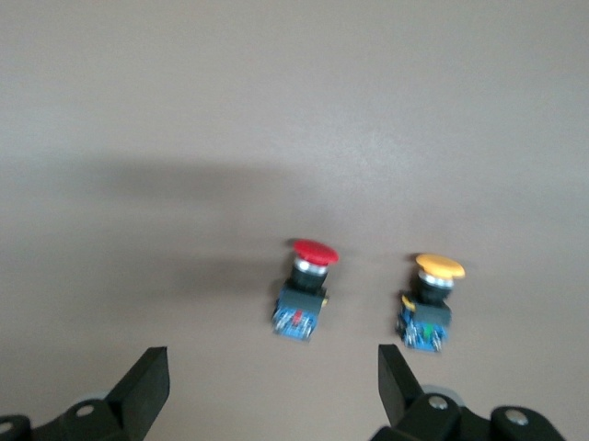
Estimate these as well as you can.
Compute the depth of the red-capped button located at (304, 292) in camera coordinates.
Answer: Around 286 mm.
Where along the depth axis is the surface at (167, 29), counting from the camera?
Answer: Maybe 273 mm.
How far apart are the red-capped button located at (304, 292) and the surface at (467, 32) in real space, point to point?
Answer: 247 mm
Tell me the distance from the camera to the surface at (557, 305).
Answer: 326 mm, roughly.
